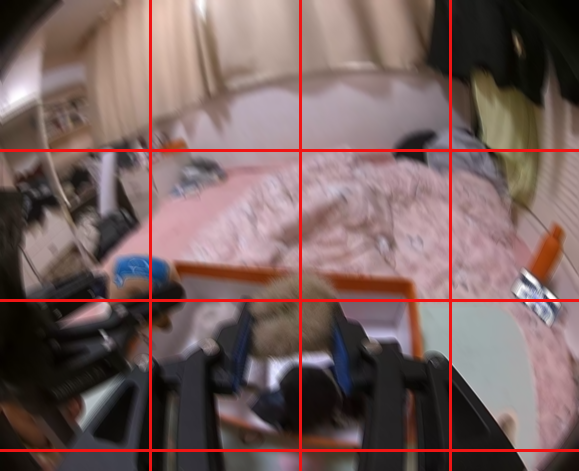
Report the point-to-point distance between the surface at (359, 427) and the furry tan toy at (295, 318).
roughly 129 mm

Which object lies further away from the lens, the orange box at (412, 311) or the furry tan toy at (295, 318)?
the orange box

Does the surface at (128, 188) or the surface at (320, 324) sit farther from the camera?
the surface at (128, 188)

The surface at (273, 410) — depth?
roughly 122 mm

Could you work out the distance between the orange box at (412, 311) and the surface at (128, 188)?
roughly 1730 mm

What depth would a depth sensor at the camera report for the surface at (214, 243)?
roughly 722 mm

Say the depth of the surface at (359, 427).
roughly 126 mm

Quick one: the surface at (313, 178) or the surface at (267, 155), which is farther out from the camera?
the surface at (267, 155)

